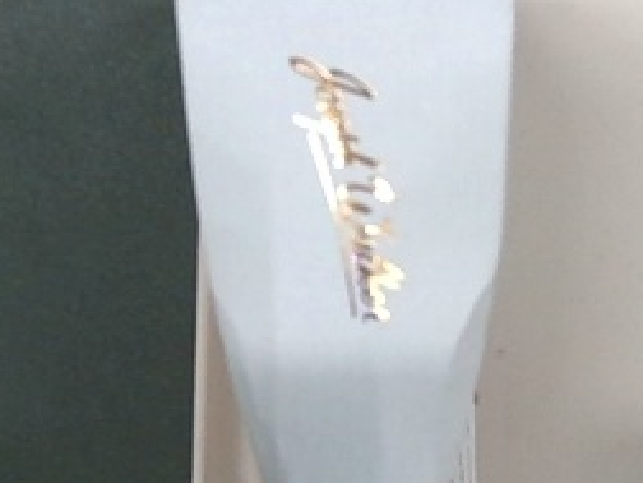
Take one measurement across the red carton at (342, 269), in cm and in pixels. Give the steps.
True span ≈ 3.6 cm
Endpoints: (206, 273), (497, 265)
Span in pixels = sqrt((497 - 206)^2 + (273 - 265)^2) = 291 px
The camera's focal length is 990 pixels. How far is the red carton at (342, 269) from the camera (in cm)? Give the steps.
Depth = focal length * true span / span in pixels = 990 * 3.6 / 291 = 12.2 cm
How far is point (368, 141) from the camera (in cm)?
12.1
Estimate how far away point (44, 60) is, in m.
0.251
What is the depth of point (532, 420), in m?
0.256
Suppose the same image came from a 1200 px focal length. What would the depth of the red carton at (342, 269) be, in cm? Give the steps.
Depth = focal length * true span / span in pixels = 1200 * 3.6 / 291 = 14.8 cm
